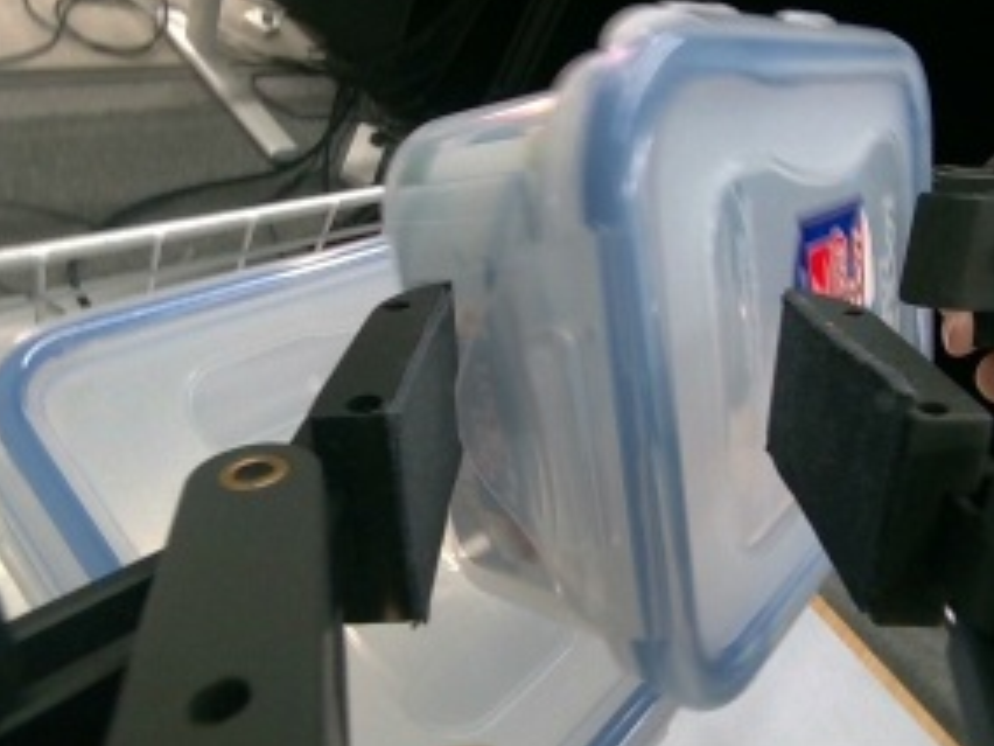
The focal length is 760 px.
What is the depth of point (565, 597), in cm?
12.9
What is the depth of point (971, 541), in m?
0.077
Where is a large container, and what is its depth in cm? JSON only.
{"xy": [621, 204], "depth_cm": 9.4}
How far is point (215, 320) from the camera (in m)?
0.151
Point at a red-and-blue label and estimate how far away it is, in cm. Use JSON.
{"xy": [831, 271], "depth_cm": 15.5}
